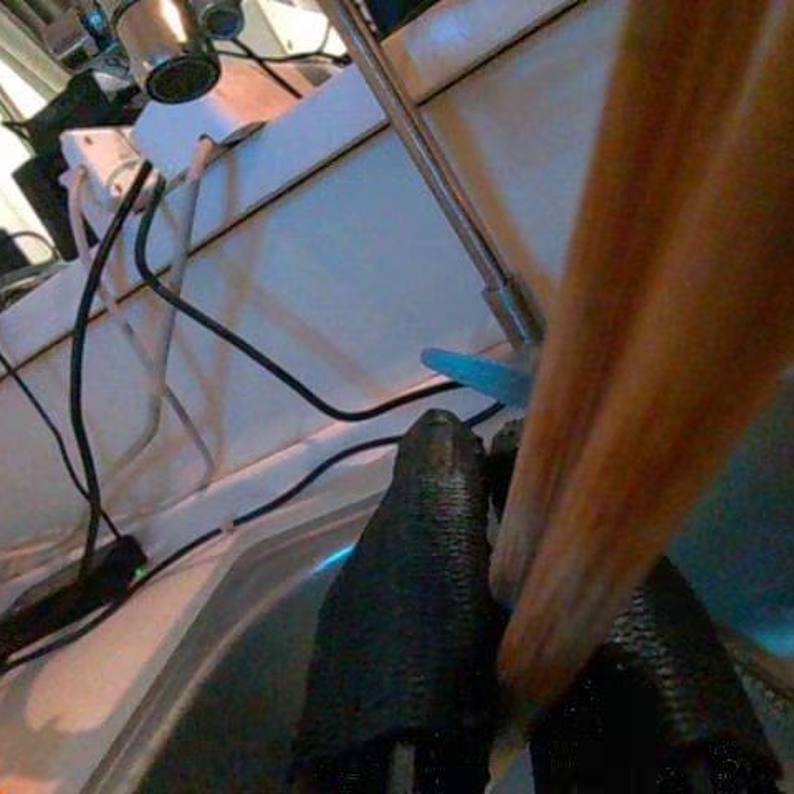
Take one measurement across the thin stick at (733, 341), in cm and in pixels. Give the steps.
Actual size ≈ 1.3 cm
Opposite edges: (648, 288), (781, 371)
Apparent size = √((781 − 648)² + (371 − 288)²) = 157 px
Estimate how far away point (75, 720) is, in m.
0.408
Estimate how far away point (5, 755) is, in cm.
41.4
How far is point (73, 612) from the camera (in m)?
0.545
